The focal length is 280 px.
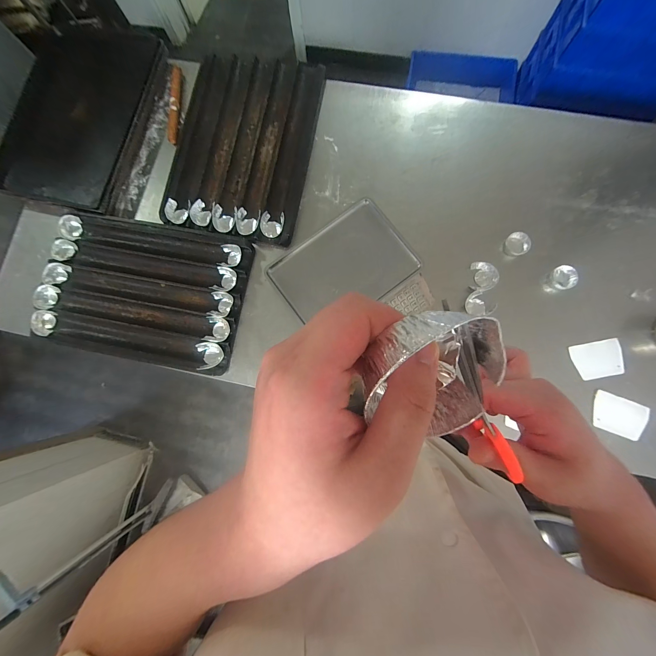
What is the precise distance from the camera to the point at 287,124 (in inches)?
34.70

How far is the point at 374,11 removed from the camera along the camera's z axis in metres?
1.617

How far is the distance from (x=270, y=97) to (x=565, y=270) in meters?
1.042

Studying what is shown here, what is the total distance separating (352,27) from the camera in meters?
1.678

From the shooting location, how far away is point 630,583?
0.255 meters

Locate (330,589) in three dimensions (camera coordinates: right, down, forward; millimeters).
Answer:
(2, 178, 191)

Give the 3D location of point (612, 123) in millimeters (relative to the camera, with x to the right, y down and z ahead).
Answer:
(791, -570, 781)

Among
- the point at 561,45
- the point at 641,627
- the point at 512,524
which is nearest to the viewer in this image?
the point at 641,627

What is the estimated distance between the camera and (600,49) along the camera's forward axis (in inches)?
46.62

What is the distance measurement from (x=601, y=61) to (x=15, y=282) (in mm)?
2397

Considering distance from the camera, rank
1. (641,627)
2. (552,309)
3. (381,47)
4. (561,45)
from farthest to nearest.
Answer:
(381,47) → (561,45) → (552,309) → (641,627)

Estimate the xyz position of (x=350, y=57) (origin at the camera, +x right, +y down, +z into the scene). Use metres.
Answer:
(0.137, -1.636, 1.698)

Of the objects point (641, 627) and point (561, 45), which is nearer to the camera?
point (641, 627)

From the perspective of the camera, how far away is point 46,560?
105.4 cm

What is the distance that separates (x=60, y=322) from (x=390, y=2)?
89.60 inches

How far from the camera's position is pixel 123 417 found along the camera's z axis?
1.676m

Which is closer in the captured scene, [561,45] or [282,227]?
[282,227]

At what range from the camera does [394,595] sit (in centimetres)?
19.5

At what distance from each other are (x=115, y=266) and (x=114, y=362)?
1205 millimetres

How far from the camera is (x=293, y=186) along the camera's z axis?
33.64 inches

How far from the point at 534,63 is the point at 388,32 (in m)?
0.853

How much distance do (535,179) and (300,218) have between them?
0.705 m

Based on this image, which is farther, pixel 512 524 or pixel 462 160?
pixel 462 160
